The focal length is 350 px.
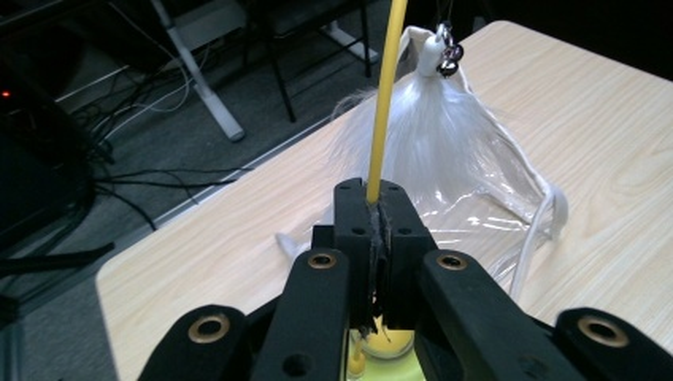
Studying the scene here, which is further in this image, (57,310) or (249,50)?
(249,50)

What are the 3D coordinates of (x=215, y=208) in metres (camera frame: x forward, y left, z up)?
(0.496, 0.175, -0.026)

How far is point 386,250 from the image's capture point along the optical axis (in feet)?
0.279

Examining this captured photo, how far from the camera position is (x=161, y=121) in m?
1.731

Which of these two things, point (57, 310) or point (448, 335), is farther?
point (57, 310)

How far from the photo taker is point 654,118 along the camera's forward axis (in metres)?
0.463

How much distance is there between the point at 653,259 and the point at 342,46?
67.45 inches

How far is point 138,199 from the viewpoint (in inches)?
56.89

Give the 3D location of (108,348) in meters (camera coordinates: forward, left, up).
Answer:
(1.076, 0.718, -0.497)

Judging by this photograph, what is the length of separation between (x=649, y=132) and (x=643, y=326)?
270 mm

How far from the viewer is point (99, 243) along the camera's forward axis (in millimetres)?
1332

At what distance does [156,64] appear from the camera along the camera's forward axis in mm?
1908

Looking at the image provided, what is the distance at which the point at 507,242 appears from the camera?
1.289ft

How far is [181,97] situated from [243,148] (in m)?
0.593

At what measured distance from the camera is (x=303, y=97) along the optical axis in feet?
5.442

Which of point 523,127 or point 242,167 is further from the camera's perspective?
point 242,167

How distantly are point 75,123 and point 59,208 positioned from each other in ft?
1.224

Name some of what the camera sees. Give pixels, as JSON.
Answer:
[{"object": "tuft", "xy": [434, 126]}, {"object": "wand", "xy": [388, 88]}]
